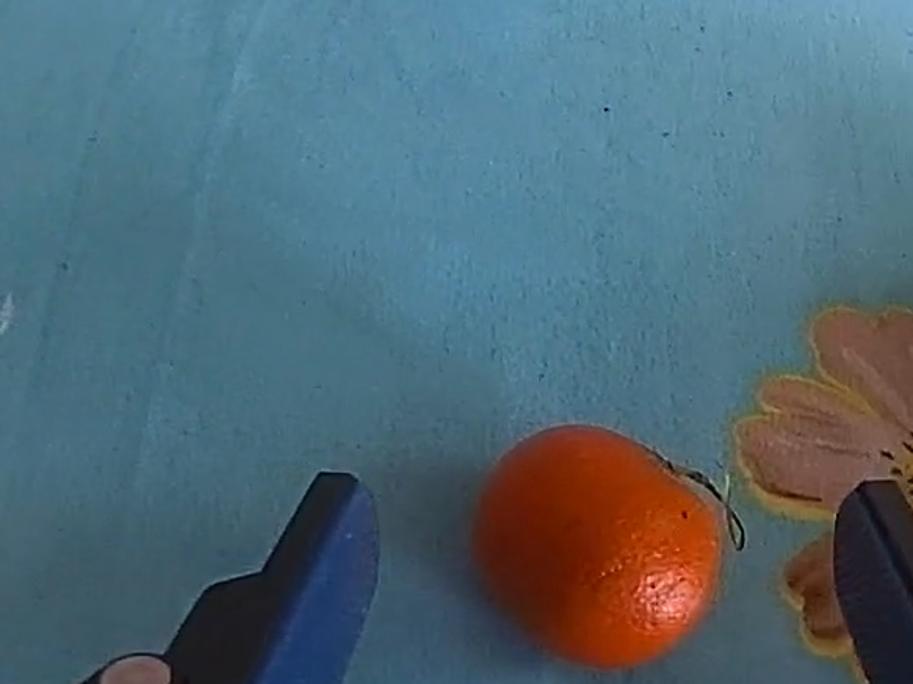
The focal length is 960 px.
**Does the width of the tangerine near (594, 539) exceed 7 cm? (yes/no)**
no

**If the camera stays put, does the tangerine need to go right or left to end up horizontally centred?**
left

